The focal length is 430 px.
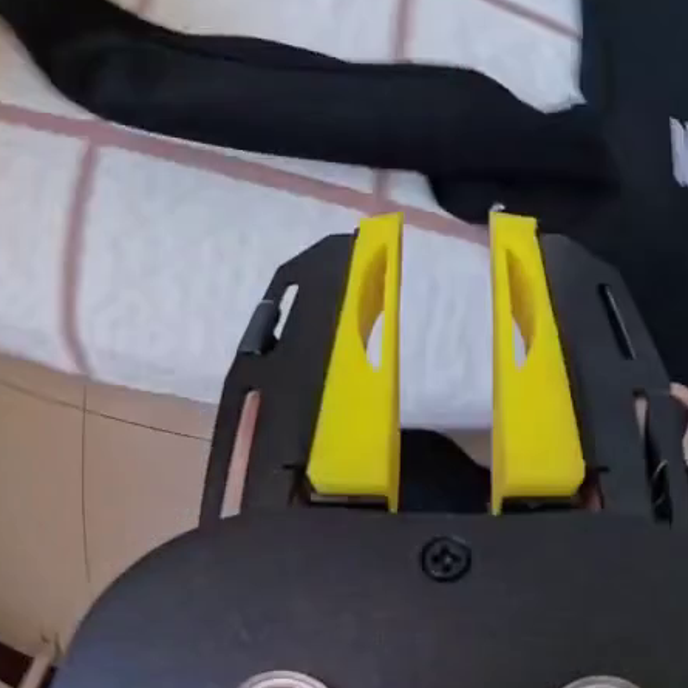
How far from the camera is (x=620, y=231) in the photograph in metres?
0.212

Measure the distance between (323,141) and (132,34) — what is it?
0.118 meters

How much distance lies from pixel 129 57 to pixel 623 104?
28.5cm

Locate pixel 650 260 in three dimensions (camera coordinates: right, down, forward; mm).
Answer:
(184, -42, 217)

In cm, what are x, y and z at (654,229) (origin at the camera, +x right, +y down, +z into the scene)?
(18.9, -6.1, 21.3)

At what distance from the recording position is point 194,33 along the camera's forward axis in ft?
0.571

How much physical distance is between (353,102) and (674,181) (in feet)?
0.694

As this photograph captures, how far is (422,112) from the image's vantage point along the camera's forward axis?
184 millimetres

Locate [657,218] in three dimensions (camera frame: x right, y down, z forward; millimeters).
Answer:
(192, -68, 212)

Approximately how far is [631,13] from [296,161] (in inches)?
10.06

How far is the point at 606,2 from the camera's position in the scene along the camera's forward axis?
0.618 feet

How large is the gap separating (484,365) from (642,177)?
152 mm

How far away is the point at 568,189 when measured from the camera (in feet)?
0.678

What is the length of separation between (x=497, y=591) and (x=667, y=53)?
335 mm

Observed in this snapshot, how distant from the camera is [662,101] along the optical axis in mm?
200

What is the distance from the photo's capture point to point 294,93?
17.9 cm

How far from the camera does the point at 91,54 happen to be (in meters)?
0.168

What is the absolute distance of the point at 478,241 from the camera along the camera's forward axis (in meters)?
0.206
